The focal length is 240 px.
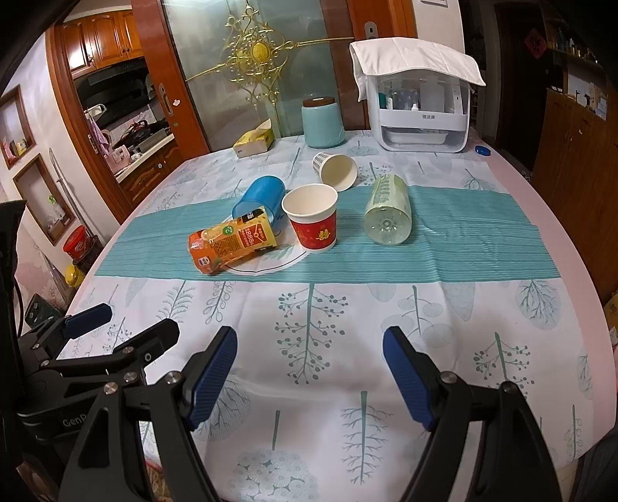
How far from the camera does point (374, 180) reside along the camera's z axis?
429 millimetres

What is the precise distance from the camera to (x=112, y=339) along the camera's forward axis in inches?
11.01

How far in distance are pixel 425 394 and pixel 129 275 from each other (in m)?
0.51

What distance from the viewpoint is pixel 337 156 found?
1.236 feet

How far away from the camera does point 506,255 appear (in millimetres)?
259

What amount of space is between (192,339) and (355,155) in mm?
510

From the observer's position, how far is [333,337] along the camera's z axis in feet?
0.79

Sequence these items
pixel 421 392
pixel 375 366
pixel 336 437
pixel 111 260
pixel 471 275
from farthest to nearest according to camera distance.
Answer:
1. pixel 111 260
2. pixel 471 275
3. pixel 375 366
4. pixel 336 437
5. pixel 421 392

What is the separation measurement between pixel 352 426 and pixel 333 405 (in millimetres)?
28

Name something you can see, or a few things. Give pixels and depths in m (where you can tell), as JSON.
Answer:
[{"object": "red paper cup", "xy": [314, 221], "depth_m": 0.273}, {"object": "checked paper cup", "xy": [335, 170], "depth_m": 0.400}, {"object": "clear green-labelled bottle", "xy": [388, 212]}, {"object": "orange juice bottle", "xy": [232, 243], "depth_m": 0.302}, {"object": "blue plastic cup", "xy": [259, 200], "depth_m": 0.337}]

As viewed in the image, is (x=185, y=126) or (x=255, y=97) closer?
(x=255, y=97)

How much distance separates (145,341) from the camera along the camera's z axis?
107 mm

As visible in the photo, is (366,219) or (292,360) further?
(366,219)

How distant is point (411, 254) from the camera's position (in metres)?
0.29

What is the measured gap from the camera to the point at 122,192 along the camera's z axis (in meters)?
1.03

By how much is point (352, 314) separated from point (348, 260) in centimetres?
8.1

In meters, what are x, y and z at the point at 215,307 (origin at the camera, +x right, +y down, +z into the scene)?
(-0.125, 0.054, 0.293)

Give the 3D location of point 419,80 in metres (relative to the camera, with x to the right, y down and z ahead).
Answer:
(0.248, -0.419, 0.367)
